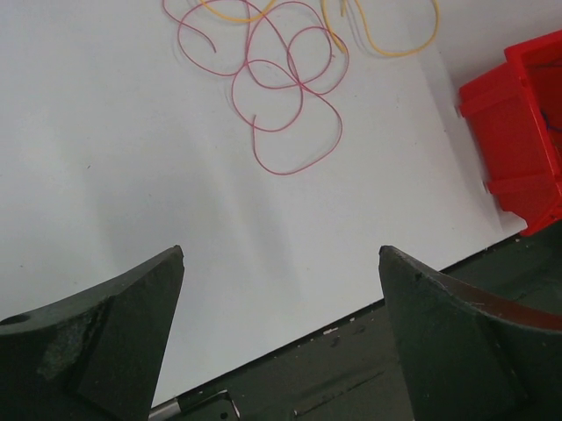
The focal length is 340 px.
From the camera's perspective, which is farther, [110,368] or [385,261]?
[385,261]

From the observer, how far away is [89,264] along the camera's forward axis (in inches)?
11.46

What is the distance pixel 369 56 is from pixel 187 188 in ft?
0.762

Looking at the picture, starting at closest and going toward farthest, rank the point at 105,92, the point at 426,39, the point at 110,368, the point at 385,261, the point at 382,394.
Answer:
the point at 110,368
the point at 385,261
the point at 105,92
the point at 382,394
the point at 426,39

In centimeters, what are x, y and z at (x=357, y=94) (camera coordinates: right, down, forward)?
(7.6, -12.3, 35.4)

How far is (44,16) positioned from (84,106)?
3.31 inches

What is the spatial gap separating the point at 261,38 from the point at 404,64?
156 mm

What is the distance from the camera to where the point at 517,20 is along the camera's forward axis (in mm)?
402

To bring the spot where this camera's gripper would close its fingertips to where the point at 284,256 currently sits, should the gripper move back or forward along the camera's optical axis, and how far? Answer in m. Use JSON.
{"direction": "forward", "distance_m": 0.178}

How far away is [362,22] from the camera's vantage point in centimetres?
36.0

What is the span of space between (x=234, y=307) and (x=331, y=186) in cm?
14.9

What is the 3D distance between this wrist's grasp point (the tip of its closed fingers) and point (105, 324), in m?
0.078

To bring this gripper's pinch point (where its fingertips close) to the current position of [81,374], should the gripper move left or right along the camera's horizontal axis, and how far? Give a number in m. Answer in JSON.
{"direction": "left", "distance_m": 0.043}

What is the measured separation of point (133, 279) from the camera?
0.343 feet

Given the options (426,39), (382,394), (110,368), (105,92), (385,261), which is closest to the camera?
(110,368)

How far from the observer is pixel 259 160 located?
328 millimetres

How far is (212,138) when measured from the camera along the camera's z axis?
32.0 centimetres

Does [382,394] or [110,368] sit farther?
[382,394]

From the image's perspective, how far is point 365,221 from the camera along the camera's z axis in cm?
34.7

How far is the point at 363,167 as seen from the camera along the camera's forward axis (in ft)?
1.150

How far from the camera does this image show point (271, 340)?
32.0cm

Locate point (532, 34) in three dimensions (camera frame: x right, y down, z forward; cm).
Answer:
(29.7, -21.3, 40.6)

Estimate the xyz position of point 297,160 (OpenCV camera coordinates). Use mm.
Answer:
(13, -51, 336)

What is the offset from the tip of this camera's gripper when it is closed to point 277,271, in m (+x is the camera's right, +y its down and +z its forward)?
(-0.005, 0.038, 0.176)

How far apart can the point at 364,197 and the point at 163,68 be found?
228 mm

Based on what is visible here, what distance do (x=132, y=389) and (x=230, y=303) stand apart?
0.712ft
